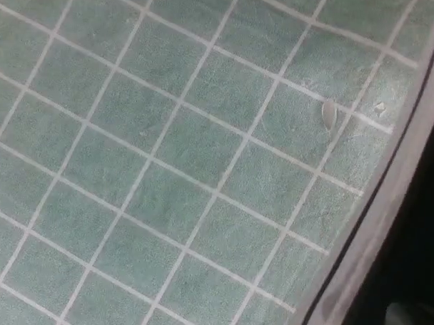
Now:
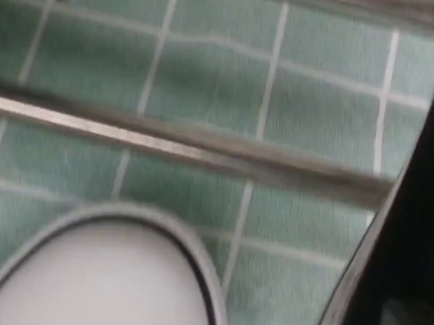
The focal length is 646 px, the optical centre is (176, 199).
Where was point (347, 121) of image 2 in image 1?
out of view
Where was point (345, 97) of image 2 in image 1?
out of view
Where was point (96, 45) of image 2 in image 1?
out of view
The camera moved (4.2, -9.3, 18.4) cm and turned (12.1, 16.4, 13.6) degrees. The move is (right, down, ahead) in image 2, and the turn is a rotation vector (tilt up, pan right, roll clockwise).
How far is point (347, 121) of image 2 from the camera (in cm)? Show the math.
Match in image 1: out of view, so can't triangulate
Estimated depth ≈ 26.3 cm
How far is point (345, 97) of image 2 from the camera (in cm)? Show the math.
Match in image 1: out of view, so can't triangulate
Estimated depth ≈ 26.5 cm
